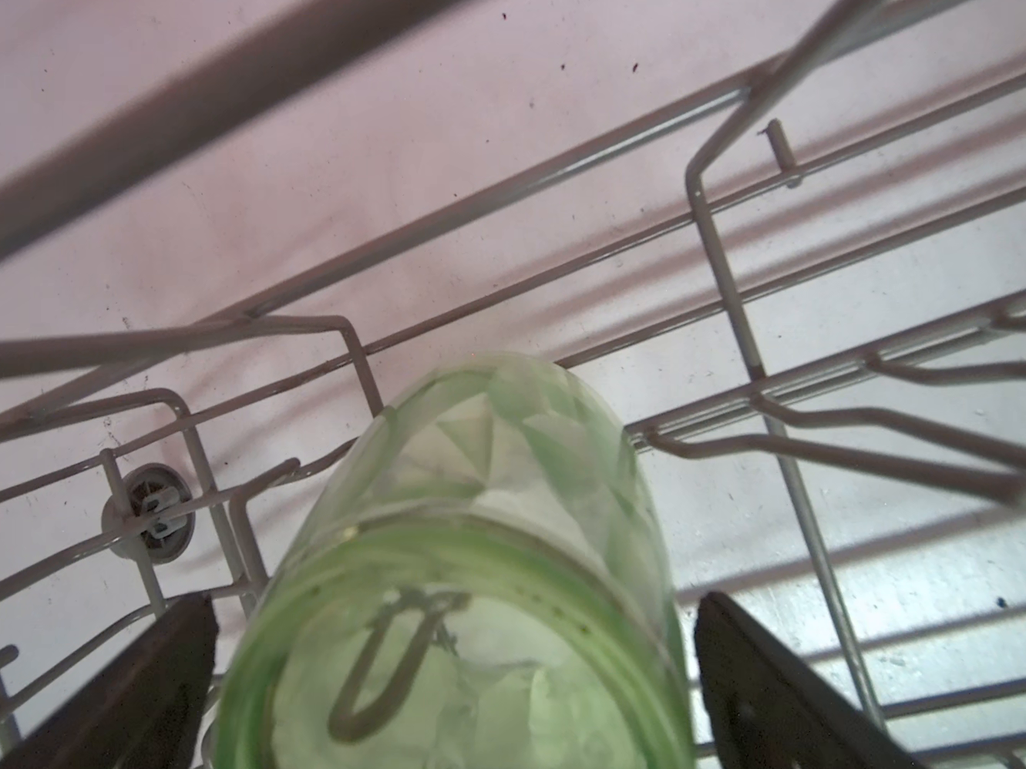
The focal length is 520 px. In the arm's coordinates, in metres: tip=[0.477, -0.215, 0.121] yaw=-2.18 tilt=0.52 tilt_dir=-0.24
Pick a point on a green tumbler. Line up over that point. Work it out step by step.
Green tumbler: pixel (457, 542)
Going straight down, the gripper lands at: (450, 631)
Gap right in the picture ~ 0.007 m
Gap up in the picture ~ 0.025 m
Picture right, in the arm's axes = (cos(yaw), sin(yaw)) = (cos(-2.18), sin(-2.18)) = (-0.572, -0.820)
Picture up, in the arm's axes = (-sin(yaw), cos(yaw)) = (0.820, -0.572)
Move = gap right * picture right + gap up * picture up = 0.007 * (-0.572, -0.820) + 0.025 * (0.820, -0.572) = (0.016, -0.020) m
Goal = tip + move = (0.477, -0.215) + (0.016, -0.020) = (0.493, -0.235) m
Length of the move = sqrt(0.016**2 + (-0.020)**2) = 0.026 m
Lined up before the move (within 0.02 m)? 0.026 >= 0.02, so no
